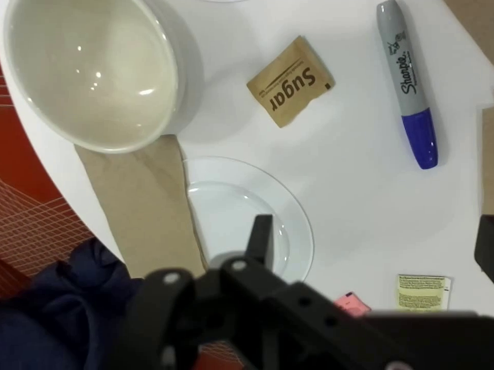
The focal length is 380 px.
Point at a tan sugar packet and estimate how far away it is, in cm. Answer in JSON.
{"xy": [294, 80], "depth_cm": 31.1}
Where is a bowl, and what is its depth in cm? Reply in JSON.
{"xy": [92, 60], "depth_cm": 31.5}
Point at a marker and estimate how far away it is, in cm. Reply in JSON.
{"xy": [415, 111], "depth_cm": 29.9}
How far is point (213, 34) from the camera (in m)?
0.307
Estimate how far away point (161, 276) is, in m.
0.106
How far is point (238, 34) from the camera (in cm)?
30.4
